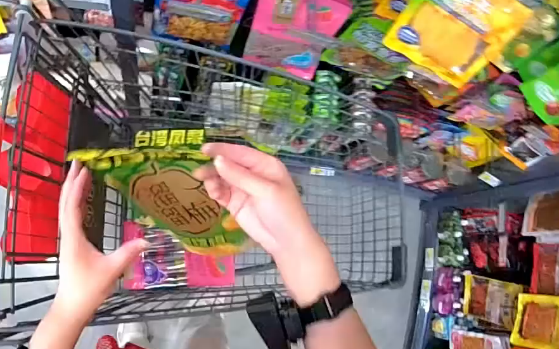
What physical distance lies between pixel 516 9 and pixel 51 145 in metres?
0.775

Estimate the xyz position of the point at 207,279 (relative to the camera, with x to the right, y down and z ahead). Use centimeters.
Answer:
(-16.2, 23.7, 85.4)

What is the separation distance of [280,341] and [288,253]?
0.288 ft

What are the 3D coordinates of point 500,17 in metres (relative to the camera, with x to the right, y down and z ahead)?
(0.370, -0.263, 0.522)

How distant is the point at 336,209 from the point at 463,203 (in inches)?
32.90

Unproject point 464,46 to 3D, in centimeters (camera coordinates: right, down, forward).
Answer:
(33.3, -23.0, 60.5)

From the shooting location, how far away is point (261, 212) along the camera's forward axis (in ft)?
1.159

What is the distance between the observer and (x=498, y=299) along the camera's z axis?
122.6cm

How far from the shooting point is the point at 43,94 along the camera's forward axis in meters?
0.515

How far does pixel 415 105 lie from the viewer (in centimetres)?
118.7

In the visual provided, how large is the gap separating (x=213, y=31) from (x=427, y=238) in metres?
1.231

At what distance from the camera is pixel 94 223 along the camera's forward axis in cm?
66.6

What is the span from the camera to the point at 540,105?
77.0cm

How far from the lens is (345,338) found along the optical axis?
0.354m

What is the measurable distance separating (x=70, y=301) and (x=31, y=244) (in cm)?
25.3

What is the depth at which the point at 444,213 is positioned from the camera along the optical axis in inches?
60.41

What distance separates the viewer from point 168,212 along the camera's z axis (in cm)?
45.3
